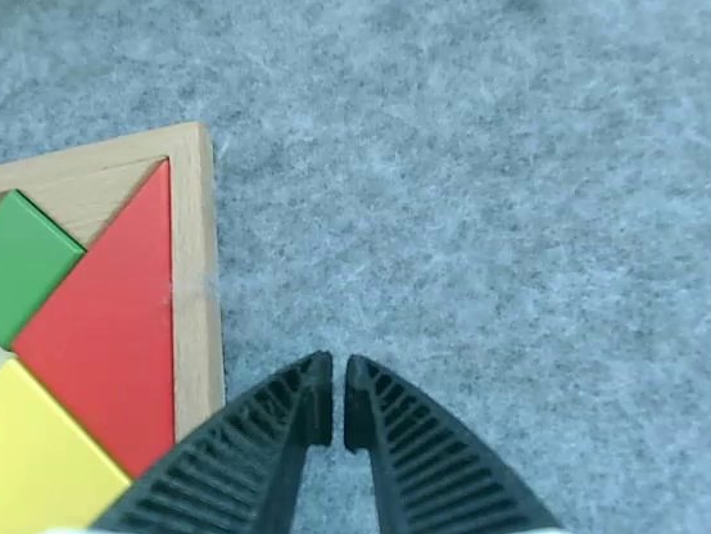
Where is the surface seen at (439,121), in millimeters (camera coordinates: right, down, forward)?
(24, -42, 164)

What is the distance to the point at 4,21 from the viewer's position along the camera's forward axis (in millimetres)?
212

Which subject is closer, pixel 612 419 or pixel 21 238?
pixel 612 419

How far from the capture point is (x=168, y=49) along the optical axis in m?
0.192

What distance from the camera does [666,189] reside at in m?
0.145

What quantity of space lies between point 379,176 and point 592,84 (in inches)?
2.48

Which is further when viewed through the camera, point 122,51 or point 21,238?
point 122,51

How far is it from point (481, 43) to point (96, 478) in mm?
156

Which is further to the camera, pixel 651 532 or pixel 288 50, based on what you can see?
pixel 288 50

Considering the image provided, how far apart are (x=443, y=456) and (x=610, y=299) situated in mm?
70

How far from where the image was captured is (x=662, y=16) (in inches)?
6.16

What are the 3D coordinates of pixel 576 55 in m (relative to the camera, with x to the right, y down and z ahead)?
(0.062, -0.059, 0.159)

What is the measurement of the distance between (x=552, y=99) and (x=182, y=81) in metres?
0.115

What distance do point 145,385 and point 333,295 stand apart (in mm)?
54

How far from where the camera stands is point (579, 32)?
0.161 m

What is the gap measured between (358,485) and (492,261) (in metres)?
0.066

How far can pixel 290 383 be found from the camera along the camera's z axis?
12.1cm

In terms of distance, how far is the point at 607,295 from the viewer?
5.61 inches

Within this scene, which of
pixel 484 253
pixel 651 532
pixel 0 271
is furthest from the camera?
pixel 0 271

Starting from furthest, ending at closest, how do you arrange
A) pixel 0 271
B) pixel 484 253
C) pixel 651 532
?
1. pixel 0 271
2. pixel 484 253
3. pixel 651 532

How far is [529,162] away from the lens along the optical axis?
15.5 cm

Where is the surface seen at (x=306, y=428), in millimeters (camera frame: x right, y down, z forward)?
(-10, 32, 116)

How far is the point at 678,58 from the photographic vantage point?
6.01 inches
